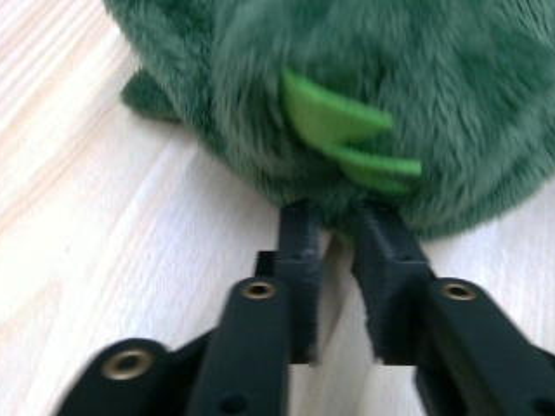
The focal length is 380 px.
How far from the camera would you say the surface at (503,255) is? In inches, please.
Around 4.9 inches.

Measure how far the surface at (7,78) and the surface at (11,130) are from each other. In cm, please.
approx 2.7 centimetres

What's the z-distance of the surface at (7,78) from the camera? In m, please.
Its depth is about 0.160 metres.

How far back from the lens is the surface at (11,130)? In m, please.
Its depth is about 0.150 metres.

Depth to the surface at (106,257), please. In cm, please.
Looks like 12.9 centimetres.

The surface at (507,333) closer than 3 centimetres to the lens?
No

